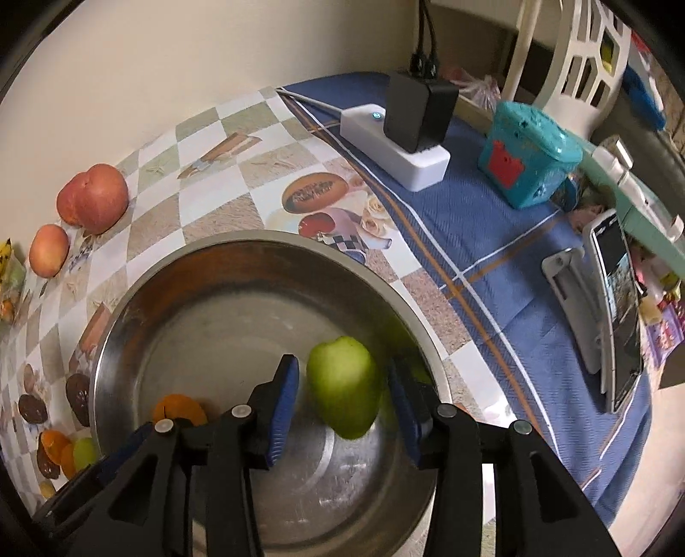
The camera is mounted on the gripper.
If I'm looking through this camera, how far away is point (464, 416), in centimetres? Roughly 7.1 cm
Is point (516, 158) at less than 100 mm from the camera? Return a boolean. False
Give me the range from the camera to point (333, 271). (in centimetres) Roughly 15.1 cm
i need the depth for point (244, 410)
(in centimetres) Roughly 7.4 cm
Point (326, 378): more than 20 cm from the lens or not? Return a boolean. False
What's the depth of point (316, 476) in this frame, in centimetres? Roughly 12.9 cm
